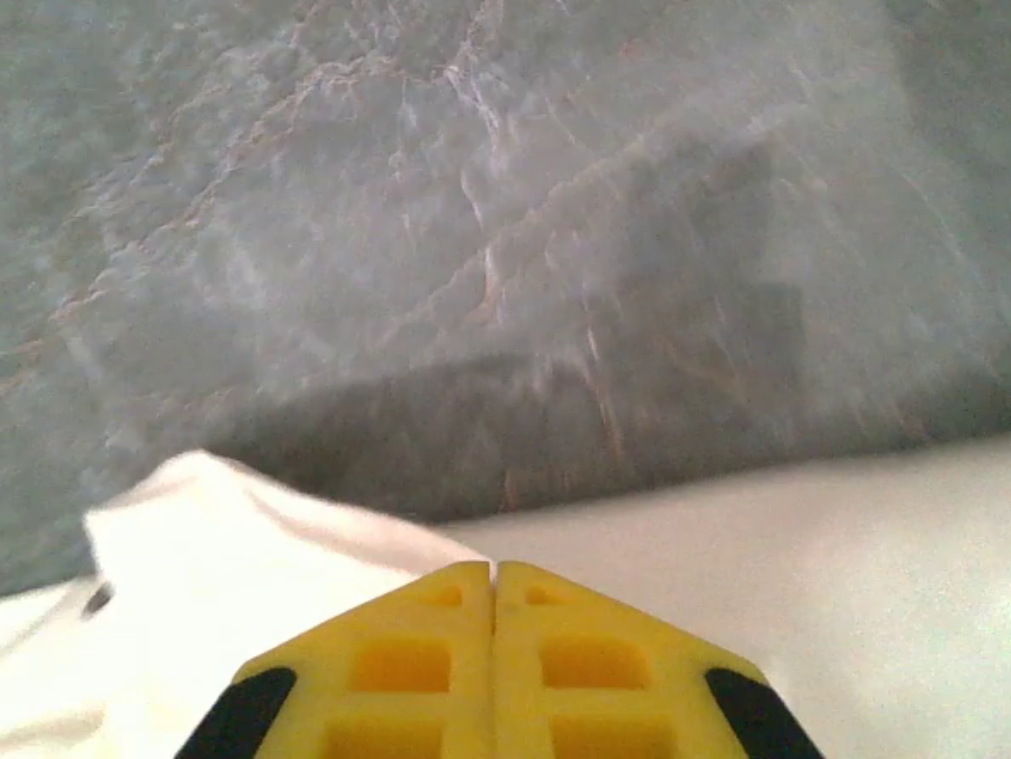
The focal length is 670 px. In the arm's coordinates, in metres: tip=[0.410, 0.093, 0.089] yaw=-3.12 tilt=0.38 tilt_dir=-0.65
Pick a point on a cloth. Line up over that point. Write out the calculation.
Cloth: pixel (875, 584)
Going straight down, the gripper lands at: (593, 423)
Gap right in the image ~ 0.063 m
Gap up in the image ~ -0.022 m
Image right, in the arm's axes = (cos(yaw), sin(yaw)) = (cos(-3.12), sin(-3.12)) = (-1.000, -0.022)
Image up, in the arm's axes = (-sin(yaw), cos(yaw)) = (0.022, -1.000)
Move = gap right * image right + gap up * image up = 0.063 * (-1.000, -0.022) + (-0.022) * (0.022, -1.000) = (-0.063, 0.021) m
Goal = tip + move = (0.410, 0.093) + (-0.063, 0.021) = (0.347, 0.114) m
Length of the move = sqrt((-0.063)**2 + 0.021**2) = 0.066 m
Lined up before the move (within 0.02 m)? 0.066 >= 0.02, so no
